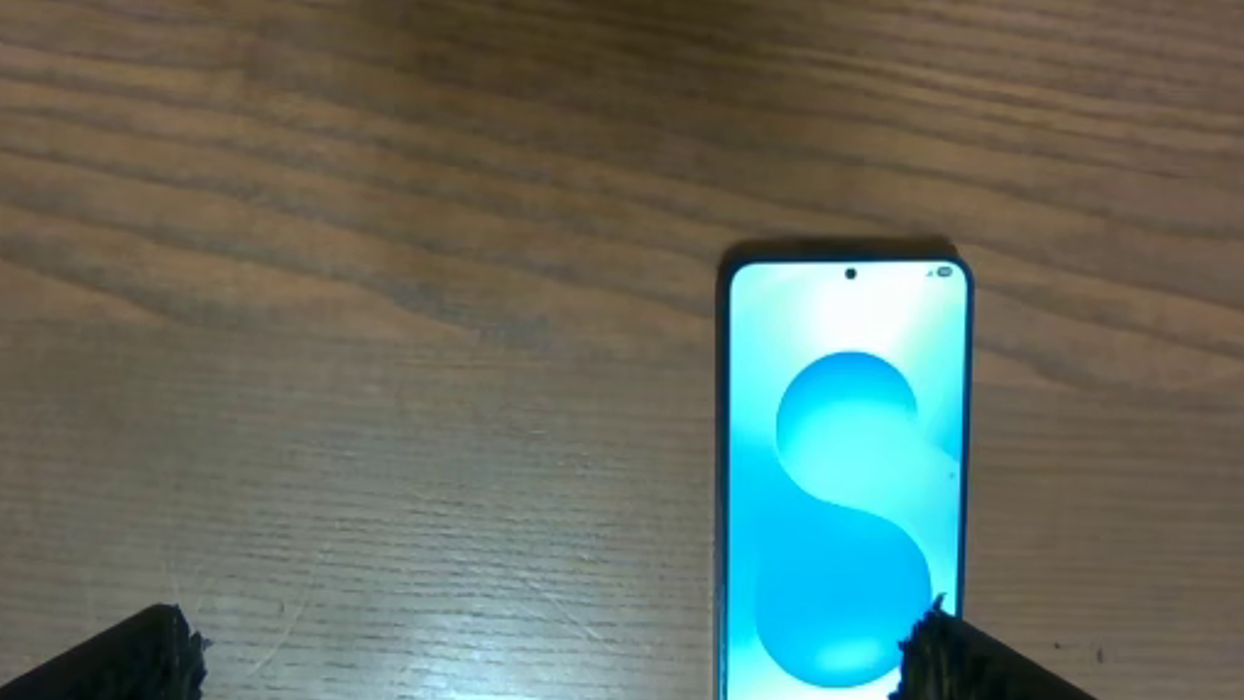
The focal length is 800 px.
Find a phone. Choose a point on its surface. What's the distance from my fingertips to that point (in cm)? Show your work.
Where the fingertips would meet: pixel (549, 654), depth ≈ 9.5 cm
Phone: pixel (848, 314), depth ≈ 22.9 cm
Ahead = object depth − fingertip depth = 22.9 − 9.5 = 13.4 cm
Right of the fingertips ≈ 8.5 cm
Down from the fingertips ≈ -5.1 cm
Distance = √(ahead² + right² + down²) = √(13.4² + 8.5² + (-5.1)²) = 16.7 cm
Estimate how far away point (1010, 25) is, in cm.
23.5
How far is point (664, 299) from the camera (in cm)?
23.2
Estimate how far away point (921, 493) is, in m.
0.236
